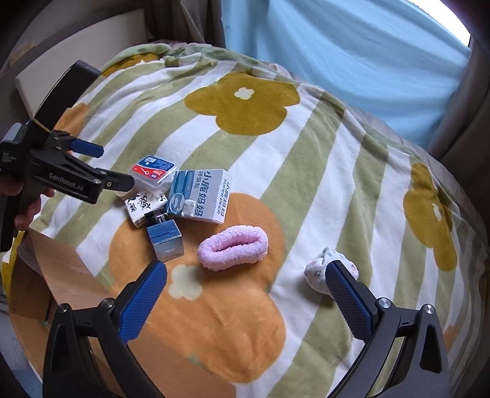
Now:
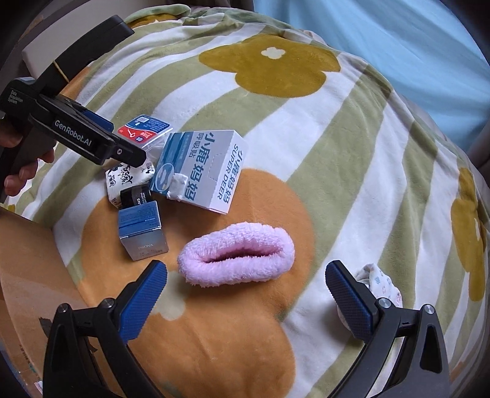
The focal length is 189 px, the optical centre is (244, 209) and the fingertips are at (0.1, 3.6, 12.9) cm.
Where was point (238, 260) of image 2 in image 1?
[235, 247]
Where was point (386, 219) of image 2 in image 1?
[339, 216]
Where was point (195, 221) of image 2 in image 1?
[201, 231]
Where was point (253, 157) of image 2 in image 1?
[236, 185]
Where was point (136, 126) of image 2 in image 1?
[147, 165]
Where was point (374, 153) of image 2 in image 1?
[326, 169]
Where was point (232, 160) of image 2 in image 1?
[223, 189]
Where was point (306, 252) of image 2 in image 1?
[278, 244]
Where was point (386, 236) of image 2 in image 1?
[340, 228]
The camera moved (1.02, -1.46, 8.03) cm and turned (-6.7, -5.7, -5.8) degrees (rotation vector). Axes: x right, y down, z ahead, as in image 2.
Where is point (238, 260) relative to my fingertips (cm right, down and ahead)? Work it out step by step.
Same point in image 1: (235, 247)
Lens distortion: small
Corrected for the turn = (235, 247) rotated by (6.7, 5.7, 5.8) degrees = (251, 224)
Shift in y = 224 − 260 = -36 px
Pixels from centre = 224 − 209 = 15 px
Depth = (focal length × move down − pixels from centre × move ahead) / shift = (189 × (-1.46) − 15 × 8.03) / (-36) = (-275.94 − 120.45) / (-36) = -396.39 / (-36) = 11.0 cm
Right of the camera = (x − centre x) × depth / focal length = (238 − 244) × 11.0 / 189 = -0.3 cm
Down from the camera = (y − centre y) × depth / focal length = (260 − 209) × 11.0 / 189 = 3.0 cm
From the fingertips = (right, down, depth) − fingertips = (-0.3, 3.0, 11.0) − (0.1, 3.6, 12.9) = (-0.4, -0.6, -1.9) cm
Is that point where the fingertips would close? maybe
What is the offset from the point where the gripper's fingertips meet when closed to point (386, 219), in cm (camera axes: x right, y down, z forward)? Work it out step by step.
Same point in image 1: (339, 216)
Lens distortion: too large to triangulate
Depth ≈ 16.2 cm
Right of the camera ≈ 15.4 cm
Down from the camera ≈ 1.1 cm
From the fingertips = (right, down, depth) − fingertips = (15.4, 1.1, 16.2) − (0.1, 3.6, 12.9) = (15.3, -2.5, 3.3) cm
Is that point where the fingertips would close? no
